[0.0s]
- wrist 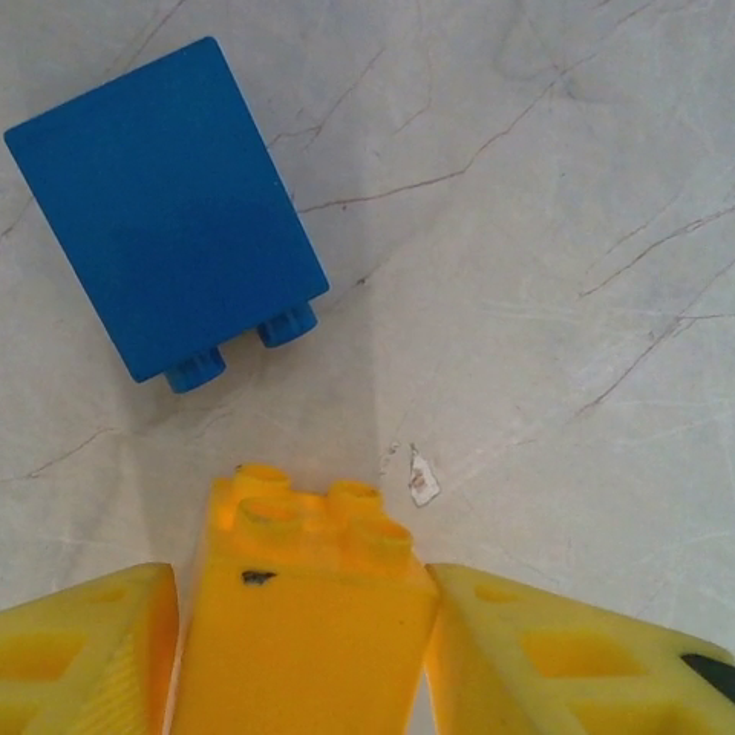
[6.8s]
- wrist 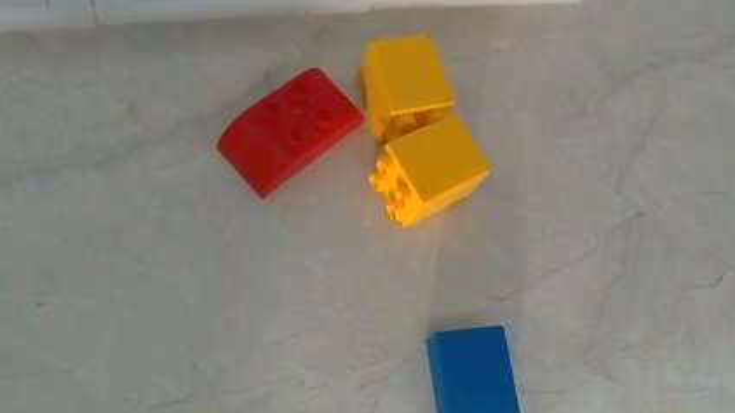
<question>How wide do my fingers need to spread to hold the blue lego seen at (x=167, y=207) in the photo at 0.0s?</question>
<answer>About 3.1 cm, judging by the image.</answer>
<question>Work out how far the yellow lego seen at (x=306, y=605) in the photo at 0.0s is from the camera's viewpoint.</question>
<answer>It's 7.7 cm away.</answer>
